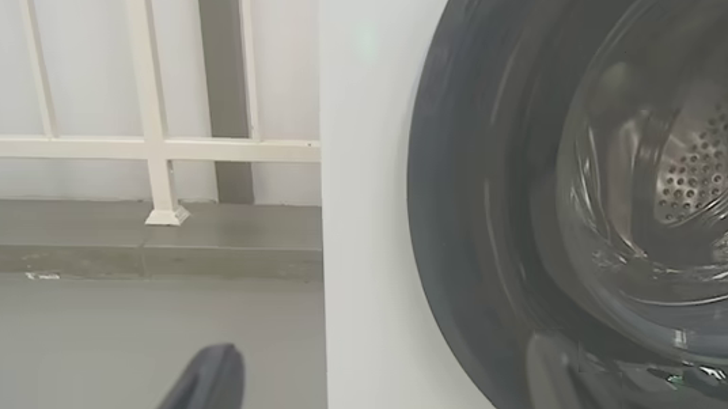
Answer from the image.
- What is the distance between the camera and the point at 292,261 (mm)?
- 991 millimetres.
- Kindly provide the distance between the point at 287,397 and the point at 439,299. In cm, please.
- 52 centimetres.
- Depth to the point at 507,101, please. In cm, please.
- 38 centimetres.
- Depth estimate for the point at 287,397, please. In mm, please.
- 872 millimetres.
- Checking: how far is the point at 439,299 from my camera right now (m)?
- 0.41 metres.
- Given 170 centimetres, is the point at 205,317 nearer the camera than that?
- Yes.
